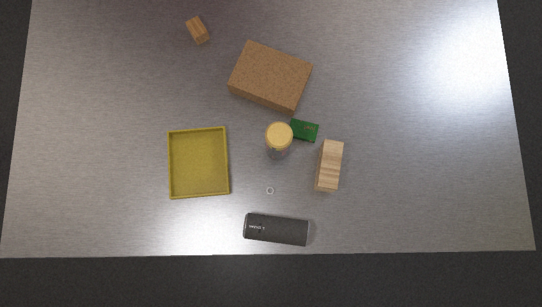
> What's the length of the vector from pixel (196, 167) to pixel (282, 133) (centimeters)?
23.1 cm
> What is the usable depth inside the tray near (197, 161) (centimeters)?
2.1 cm
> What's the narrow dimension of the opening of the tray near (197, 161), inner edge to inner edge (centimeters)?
11.8 cm
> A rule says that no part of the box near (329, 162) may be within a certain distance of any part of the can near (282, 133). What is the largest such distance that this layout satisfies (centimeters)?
6.6 cm
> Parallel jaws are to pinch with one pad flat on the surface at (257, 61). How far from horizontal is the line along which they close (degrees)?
90°
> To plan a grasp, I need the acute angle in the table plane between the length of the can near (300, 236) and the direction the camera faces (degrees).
84°
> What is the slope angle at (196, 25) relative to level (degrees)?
0°
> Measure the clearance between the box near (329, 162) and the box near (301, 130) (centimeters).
1.4 cm
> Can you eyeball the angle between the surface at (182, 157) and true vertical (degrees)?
90°
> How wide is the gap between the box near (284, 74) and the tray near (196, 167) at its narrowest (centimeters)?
8.4 cm
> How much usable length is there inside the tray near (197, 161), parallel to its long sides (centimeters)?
14.0 cm
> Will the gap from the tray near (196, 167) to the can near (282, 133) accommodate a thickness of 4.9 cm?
yes
